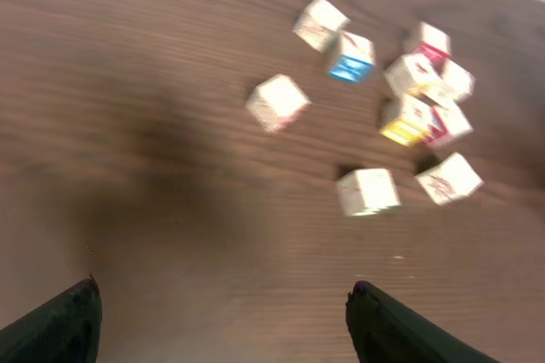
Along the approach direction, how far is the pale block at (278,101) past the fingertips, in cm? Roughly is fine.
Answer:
19
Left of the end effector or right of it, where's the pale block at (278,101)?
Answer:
right
